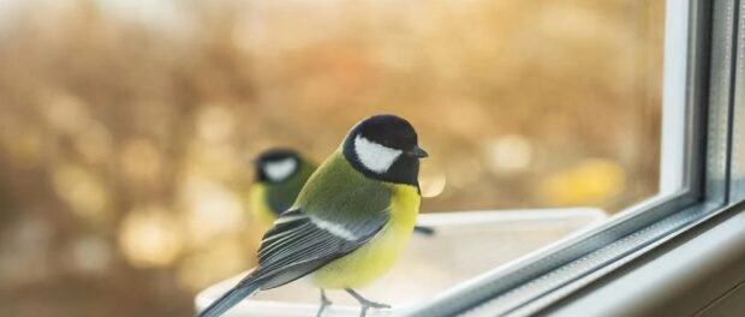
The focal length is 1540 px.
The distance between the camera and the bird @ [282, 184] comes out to 982mm.
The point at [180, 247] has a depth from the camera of 1120mm.
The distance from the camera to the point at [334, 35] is 1112mm.
